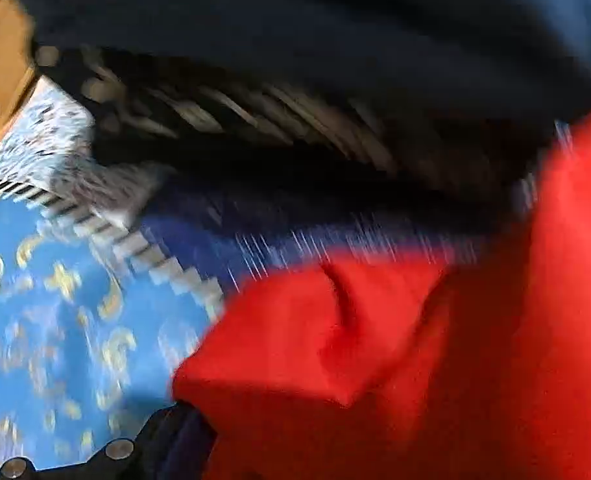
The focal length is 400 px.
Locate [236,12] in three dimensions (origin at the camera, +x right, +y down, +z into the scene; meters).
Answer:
(-0.014, -0.051, 0.078)

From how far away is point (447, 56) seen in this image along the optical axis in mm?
87

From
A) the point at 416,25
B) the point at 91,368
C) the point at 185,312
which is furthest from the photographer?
the point at 185,312

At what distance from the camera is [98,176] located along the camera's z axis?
0.172 m

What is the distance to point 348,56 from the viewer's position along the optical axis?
3.44 inches

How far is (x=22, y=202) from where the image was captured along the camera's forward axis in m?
0.147

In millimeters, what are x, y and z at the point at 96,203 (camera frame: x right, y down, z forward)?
(-87, -17, 158)

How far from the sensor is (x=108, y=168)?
176mm

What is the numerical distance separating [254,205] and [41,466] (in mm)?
143

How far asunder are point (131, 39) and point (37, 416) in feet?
0.414

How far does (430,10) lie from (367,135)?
0.196 ft

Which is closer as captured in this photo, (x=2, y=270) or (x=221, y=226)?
(x=2, y=270)

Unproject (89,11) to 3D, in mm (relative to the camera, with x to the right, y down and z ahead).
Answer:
(-49, -53, 72)

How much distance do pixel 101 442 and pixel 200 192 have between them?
0.365ft

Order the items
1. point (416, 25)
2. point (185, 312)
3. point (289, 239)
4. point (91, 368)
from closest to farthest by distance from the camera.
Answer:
point (416, 25), point (91, 368), point (185, 312), point (289, 239)

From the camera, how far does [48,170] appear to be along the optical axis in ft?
0.551

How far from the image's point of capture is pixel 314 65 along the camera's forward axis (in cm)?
8.9

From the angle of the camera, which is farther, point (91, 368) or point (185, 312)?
point (185, 312)

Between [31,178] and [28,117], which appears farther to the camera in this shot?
[28,117]

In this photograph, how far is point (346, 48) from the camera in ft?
0.282

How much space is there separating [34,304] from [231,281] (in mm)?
82

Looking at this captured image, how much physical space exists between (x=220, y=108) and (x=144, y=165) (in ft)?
0.224

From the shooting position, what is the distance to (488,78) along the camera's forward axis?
0.298 ft
